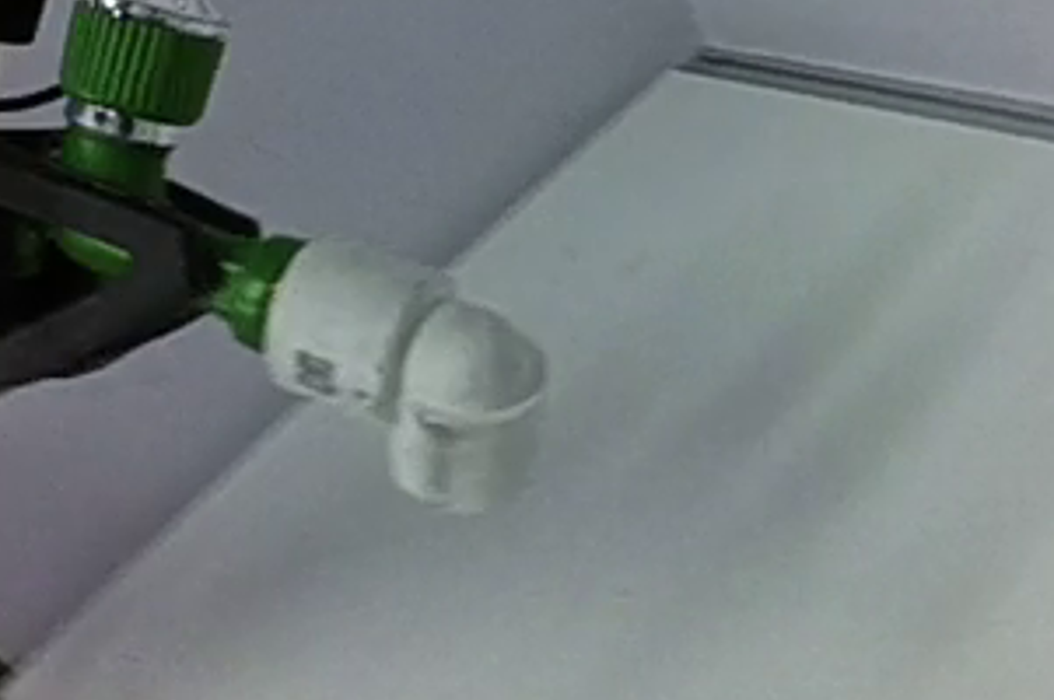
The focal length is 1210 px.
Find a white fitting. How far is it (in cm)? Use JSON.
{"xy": [372, 330], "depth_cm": 24.4}
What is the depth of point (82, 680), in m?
0.654
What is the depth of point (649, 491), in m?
0.620
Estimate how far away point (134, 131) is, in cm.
26.1
